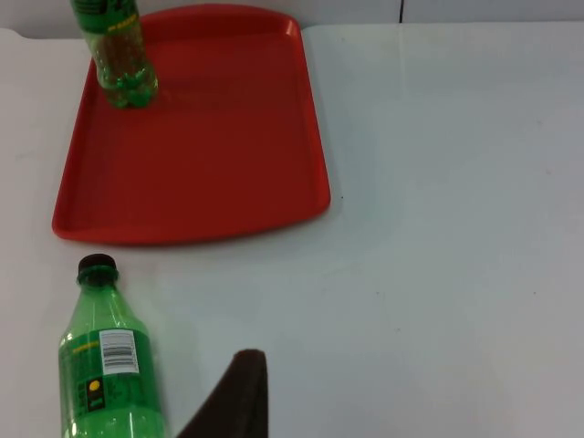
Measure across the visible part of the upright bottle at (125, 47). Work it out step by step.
Actual size ≈ 5.4 cm
Opposite edges: (93, 57), (143, 43)
Size in pixels = sqrt((143 - 93)^2 + (57 - 43)^2) = 52 px
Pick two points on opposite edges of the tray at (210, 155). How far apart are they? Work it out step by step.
Actual size ≈ 26.1 cm
Opposite edges: (70, 143), (314, 106)
Size in pixels = sqrt((314 - 70)^2 + (143 - 106)^2) = 247 px
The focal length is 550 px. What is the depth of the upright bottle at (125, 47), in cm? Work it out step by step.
Distance = focal length * actual size / size in pixels = 550 * 5.4 / 52 = 57.1 cm
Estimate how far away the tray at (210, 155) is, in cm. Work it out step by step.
Distance = focal length * actual size / size in pixels = 550 * 26.1 / 247 = 58.1 cm
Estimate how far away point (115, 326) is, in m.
0.399
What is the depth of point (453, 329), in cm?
43.5
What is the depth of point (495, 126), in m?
0.588
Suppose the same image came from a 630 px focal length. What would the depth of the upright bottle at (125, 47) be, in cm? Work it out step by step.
Distance = focal length * actual size / size in pixels = 630 * 5.4 / 52 = 65.4 cm
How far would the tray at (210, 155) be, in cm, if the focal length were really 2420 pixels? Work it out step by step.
Distance = focal length * actual size / size in pixels = 2420 * 26.1 / 247 = 255.7 cm
